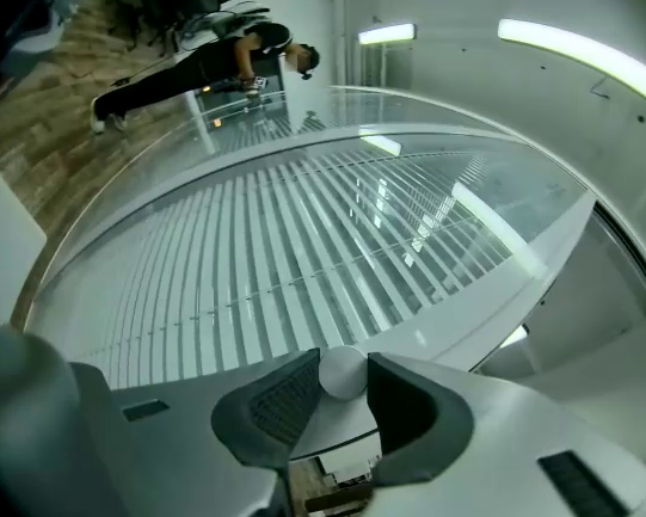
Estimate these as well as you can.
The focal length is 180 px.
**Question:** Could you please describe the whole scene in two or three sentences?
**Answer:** A gripper with two dark fingers is positioned around a small white round knob, in front of a glossy, transparent panel with rows of white slats visible in it. The view is turned sideways, with a person in dark clothes and a cap standing on a wood-look floor at the upper left. Bright ceiling lights shine at the upper right and reflect in the panel.

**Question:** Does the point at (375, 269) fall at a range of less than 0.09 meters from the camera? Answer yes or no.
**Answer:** no

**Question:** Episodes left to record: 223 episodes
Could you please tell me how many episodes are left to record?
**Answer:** 223 episodes

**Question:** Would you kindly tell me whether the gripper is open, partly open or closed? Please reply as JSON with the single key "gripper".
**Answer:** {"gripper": "partly open"}

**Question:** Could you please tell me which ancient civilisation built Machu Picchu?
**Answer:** Machu Picchu was built by the Inca.

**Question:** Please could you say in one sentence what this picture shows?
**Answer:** It shows a wide-angle, sideways view of a gripper at a white round knob, with a glossy panel, white slats and a standing person beyond it.

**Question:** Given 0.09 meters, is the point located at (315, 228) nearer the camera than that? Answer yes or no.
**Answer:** no

